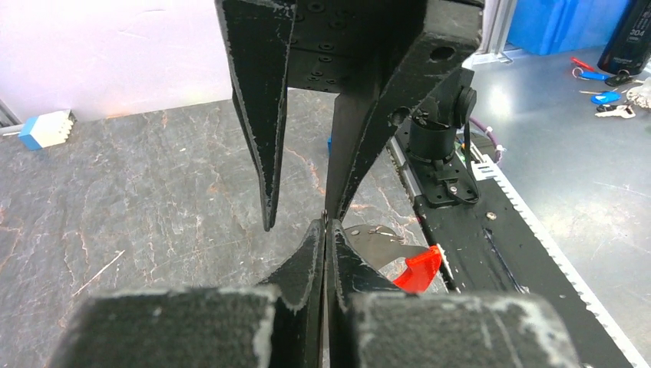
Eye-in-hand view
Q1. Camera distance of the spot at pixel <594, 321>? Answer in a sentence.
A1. From where the picture was taken, the spot at pixel <594, 321> is about 30.4 cm away.

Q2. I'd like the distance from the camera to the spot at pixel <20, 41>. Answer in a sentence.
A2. Seen from the camera, the spot at pixel <20, 41> lies at a depth of 57.9 cm.

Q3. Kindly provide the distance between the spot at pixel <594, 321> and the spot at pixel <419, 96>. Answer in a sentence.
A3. The vector from the spot at pixel <594, 321> to the spot at pixel <419, 96> has a length of 32.0 cm.

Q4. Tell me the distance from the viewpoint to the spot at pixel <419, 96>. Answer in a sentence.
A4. Looking through the camera, the spot at pixel <419, 96> is about 12.3 cm away.

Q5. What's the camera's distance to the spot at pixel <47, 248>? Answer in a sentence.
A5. The camera depth at the spot at pixel <47, 248> is 42.4 cm.

